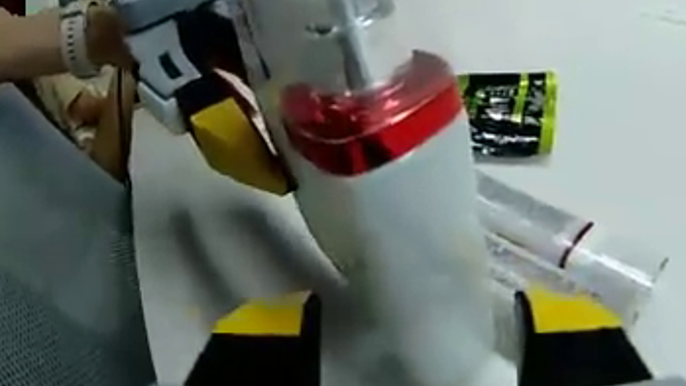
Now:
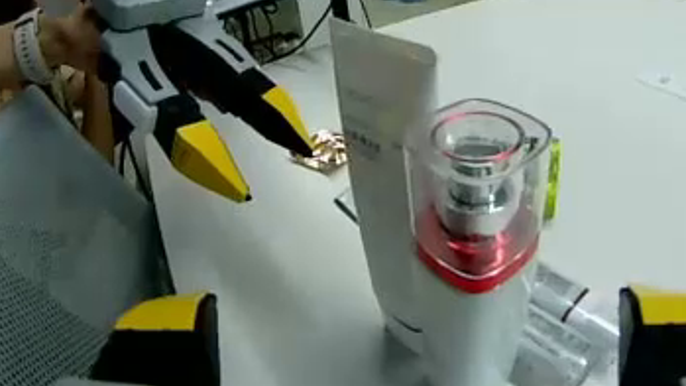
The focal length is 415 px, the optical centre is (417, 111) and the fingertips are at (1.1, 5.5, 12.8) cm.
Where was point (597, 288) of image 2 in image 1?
[603, 223]
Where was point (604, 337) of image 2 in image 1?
[618, 284]
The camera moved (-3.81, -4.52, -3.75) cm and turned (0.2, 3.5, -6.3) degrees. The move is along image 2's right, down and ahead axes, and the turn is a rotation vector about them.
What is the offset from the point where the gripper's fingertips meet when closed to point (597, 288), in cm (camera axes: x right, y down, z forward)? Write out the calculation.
Match in image 1: (603, 223)
Lens distortion: too large to triangulate
Depth ≈ 24.1 cm
Right of the camera ≈ 12.1 cm
Down from the camera ≈ 11.9 cm
From the fingertips = (right, down, depth) − fingertips = (12.1, 11.9, 24.1) − (1.1, 5.5, 12.8) = (11.0, 6.4, 11.3) cm
Between the fingers? no
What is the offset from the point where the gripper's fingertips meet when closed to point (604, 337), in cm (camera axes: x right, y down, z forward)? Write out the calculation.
Match in image 1: (618, 284)
Lens distortion: too large to triangulate
Depth ≈ 18.7 cm
Right of the camera ≈ 10.3 cm
Down from the camera ≈ 12.5 cm
From the fingertips = (right, down, depth) − fingertips = (10.3, 12.5, 18.7) − (1.1, 5.5, 12.8) = (9.2, 7.0, 5.9) cm
Between the fingers? no
